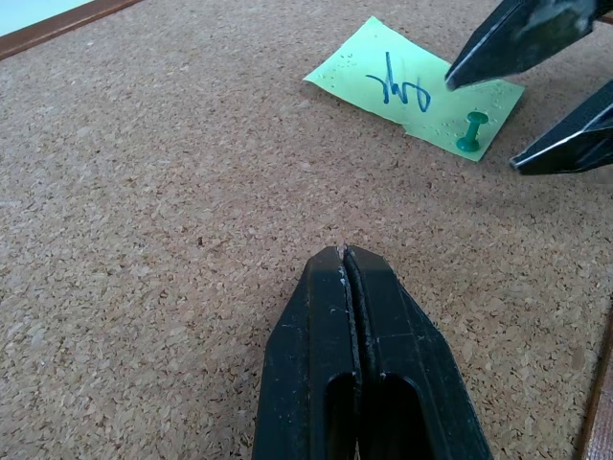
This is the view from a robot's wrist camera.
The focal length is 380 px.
**depth of pixel (541,445)**
82 mm.

**Range to pixel (485,171)?**
132 mm.

**So how far away from us is pixel (198,398) in this picture?**
88 mm.

